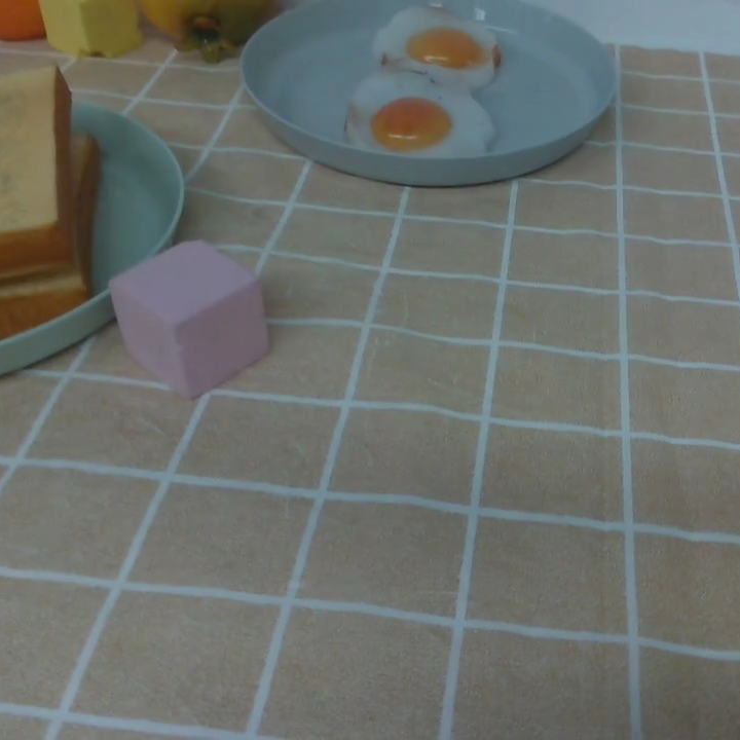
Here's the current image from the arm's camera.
(1) gripper aperture needed for the pink cube (cm)?
Solution: 5 centimeters.
